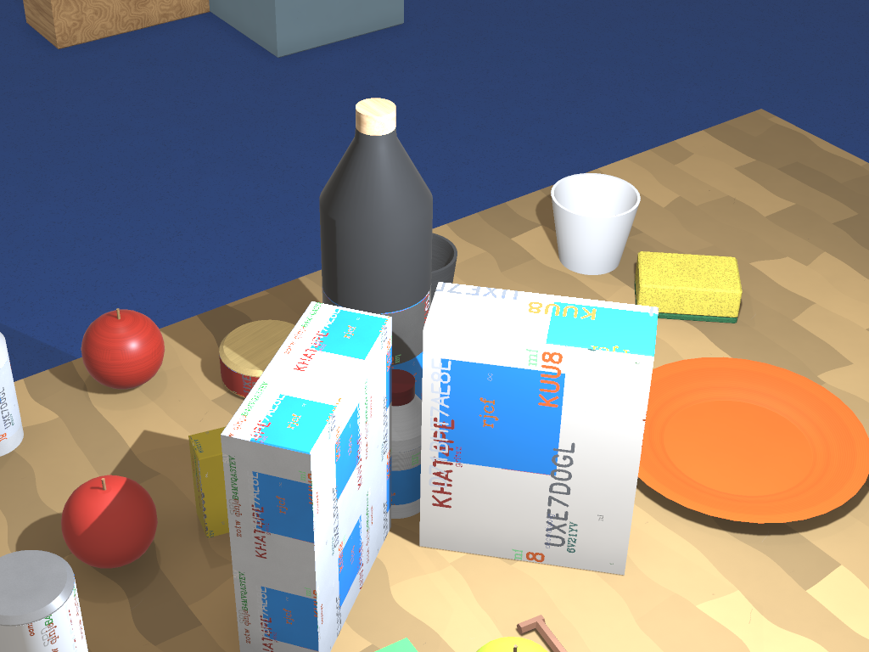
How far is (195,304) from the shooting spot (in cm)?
246.1

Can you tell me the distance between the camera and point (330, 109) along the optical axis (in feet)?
10.128

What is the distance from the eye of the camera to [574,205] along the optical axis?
57.19 inches

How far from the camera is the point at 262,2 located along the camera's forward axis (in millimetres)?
3261

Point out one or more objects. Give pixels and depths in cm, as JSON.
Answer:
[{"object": "plate", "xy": [750, 441], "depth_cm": 121.0}]

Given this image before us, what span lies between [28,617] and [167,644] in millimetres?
161

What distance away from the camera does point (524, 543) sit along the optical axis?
1081mm

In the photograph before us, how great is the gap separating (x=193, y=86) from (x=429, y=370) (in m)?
2.305

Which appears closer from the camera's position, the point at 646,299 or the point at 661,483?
the point at 661,483

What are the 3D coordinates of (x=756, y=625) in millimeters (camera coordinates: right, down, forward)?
(240, 223, 1043)

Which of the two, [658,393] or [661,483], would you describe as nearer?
[661,483]

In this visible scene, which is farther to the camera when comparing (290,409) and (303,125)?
(303,125)

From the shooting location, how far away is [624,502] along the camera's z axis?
1039 mm

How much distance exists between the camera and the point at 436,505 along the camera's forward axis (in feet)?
3.527

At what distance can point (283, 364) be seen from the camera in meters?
0.952

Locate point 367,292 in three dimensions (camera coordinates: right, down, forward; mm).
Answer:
(-52, -26, 1082)

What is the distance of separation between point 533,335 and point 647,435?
27.2 cm

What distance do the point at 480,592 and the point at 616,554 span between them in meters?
0.108
